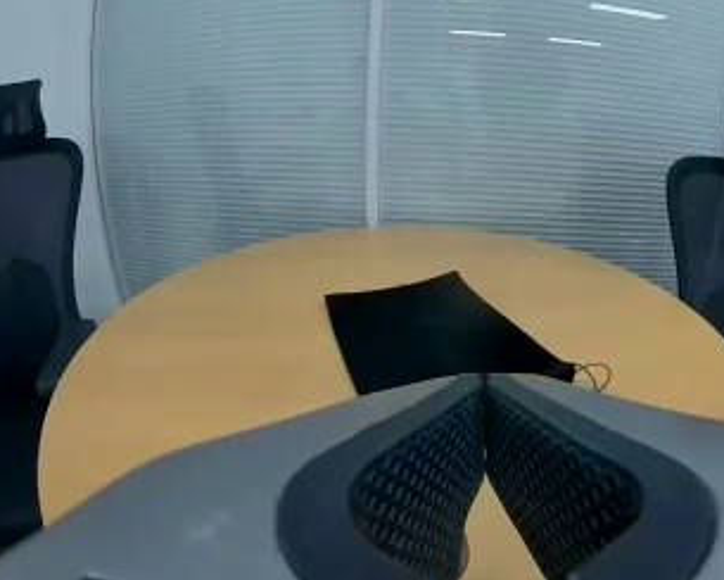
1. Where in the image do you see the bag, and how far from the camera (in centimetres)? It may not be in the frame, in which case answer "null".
(433,326), 52.2 cm
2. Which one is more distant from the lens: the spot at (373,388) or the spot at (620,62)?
spot at (620,62)
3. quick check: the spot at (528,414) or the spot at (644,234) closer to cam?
spot at (528,414)
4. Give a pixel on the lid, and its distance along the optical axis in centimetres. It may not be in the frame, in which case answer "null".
null
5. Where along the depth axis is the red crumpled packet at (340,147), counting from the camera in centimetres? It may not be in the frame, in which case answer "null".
null
